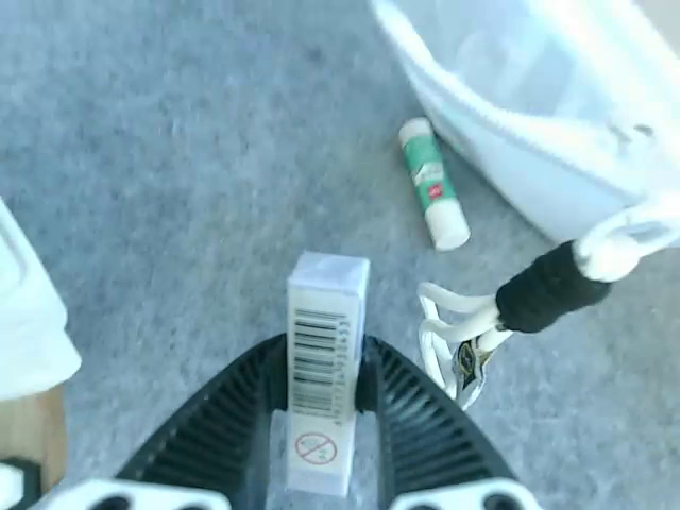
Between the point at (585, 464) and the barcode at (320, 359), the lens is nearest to the barcode at (320, 359).
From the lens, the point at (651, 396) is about 29.0 cm away.
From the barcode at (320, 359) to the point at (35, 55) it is 26.3 cm.
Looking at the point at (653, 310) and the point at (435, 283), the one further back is the point at (653, 310).
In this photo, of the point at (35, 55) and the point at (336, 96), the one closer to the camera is the point at (35, 55).
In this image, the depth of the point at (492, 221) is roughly 31.9 cm.
